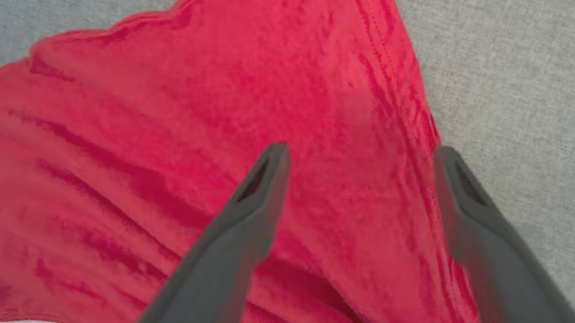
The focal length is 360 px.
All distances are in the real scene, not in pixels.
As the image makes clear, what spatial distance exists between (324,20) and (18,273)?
0.242 metres

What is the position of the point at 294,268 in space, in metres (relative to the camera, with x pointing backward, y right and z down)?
(-0.204, 0.005, 0.057)

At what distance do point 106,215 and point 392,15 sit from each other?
19.4 cm

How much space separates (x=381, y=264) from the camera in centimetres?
18.8

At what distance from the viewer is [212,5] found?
192mm

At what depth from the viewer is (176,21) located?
0.651 ft

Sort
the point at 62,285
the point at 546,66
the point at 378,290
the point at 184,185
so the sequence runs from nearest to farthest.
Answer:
the point at 546,66 < the point at 378,290 < the point at 184,185 < the point at 62,285

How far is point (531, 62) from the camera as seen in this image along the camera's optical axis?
0.156 metres

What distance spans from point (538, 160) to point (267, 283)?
0.153 metres

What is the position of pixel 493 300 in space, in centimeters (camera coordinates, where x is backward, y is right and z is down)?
(-6.6, 3.9, 2.7)

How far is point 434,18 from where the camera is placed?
0.165 meters

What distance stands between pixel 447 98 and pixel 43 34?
0.758ft

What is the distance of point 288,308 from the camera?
20.1 centimetres

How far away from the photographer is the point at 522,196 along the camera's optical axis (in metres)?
0.167

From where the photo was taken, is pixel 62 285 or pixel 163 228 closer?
pixel 163 228

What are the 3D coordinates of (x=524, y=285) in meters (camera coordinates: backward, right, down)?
(-0.062, 0.043, 0.023)

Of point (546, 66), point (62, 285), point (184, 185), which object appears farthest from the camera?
point (62, 285)

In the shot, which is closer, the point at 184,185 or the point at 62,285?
the point at 184,185

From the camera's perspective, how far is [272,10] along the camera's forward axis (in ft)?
0.606

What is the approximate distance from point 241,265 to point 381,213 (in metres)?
0.123

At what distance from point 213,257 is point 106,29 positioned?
188mm

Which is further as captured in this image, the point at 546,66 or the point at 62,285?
the point at 62,285

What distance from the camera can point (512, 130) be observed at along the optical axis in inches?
6.42
